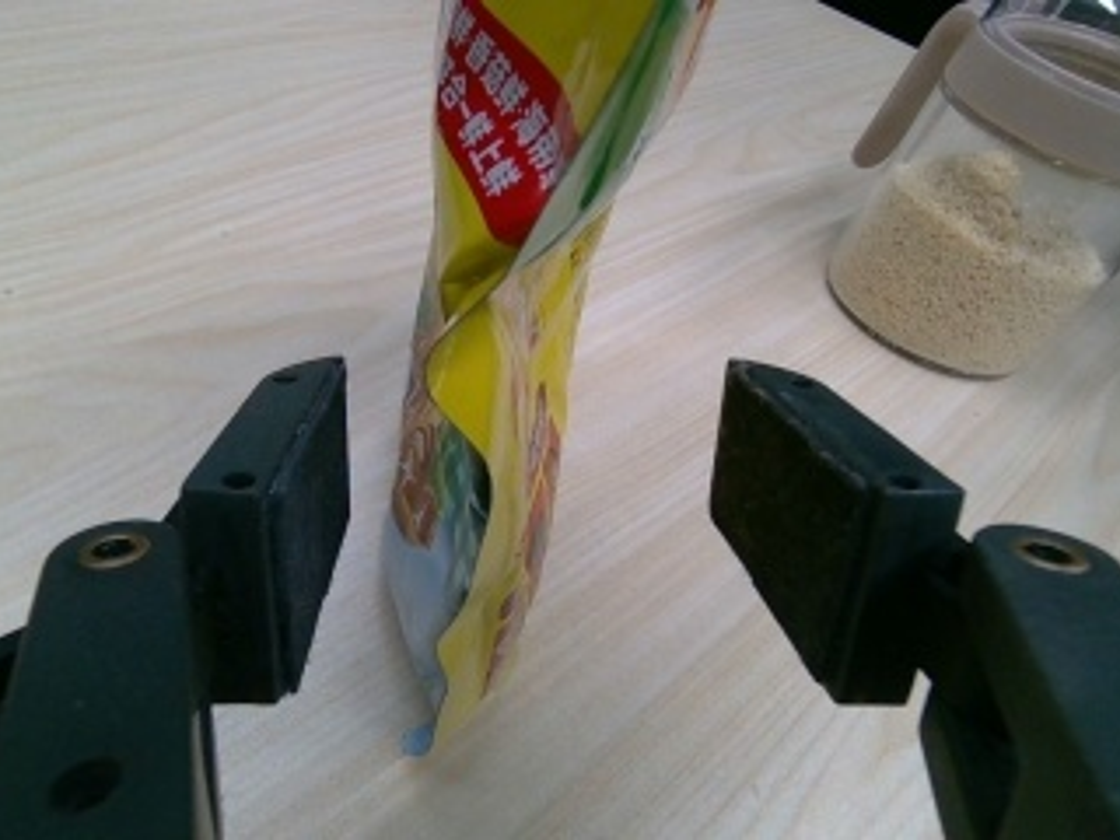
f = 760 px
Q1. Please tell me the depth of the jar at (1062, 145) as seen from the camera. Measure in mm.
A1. 212 mm

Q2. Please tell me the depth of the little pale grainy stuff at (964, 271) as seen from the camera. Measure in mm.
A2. 242 mm

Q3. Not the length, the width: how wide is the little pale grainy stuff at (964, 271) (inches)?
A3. 2.9 in

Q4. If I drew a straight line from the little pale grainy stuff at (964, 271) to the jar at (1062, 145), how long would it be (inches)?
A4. 1.7 in

